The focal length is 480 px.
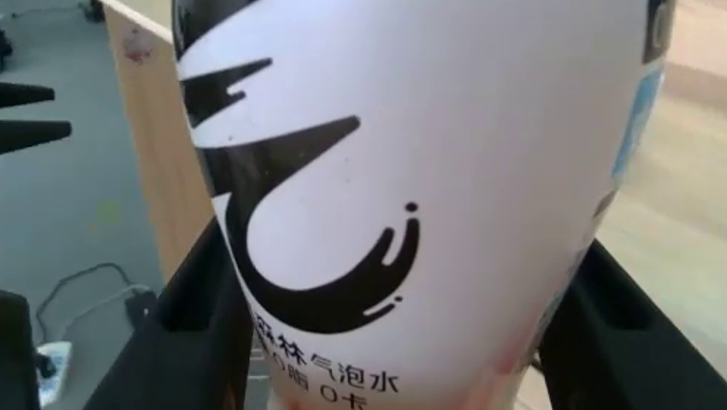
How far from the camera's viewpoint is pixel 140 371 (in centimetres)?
7.2

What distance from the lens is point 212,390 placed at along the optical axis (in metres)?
0.07

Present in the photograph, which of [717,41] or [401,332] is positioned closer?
[401,332]

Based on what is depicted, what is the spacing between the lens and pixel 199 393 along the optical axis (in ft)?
0.23

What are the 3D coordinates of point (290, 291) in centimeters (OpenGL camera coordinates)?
(-1.1, -1.3, -7.2)

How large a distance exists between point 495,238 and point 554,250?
1.1 centimetres

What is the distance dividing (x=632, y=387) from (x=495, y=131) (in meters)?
0.04

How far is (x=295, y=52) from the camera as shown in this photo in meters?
0.06

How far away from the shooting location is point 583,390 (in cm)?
8.2

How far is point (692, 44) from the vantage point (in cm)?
65.0

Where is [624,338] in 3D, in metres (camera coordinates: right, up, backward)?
(0.042, -0.021, -0.079)

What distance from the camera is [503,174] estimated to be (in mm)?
61

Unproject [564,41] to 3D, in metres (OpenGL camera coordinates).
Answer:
(0.023, 0.018, -0.055)

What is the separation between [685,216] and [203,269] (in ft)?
1.25

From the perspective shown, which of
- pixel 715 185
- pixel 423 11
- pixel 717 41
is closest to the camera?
pixel 423 11

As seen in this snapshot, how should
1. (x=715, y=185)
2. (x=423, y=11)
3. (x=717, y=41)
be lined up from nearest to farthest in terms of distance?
(x=423, y=11) < (x=715, y=185) < (x=717, y=41)

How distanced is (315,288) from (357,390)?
20 mm

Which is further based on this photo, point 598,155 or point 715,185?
point 715,185

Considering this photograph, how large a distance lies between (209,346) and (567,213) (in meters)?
0.06

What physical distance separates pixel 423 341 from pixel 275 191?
0.101ft

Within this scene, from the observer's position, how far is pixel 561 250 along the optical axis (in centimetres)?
7.1

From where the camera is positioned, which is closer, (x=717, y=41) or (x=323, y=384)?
(x=323, y=384)

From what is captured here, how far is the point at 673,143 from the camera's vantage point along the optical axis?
464mm
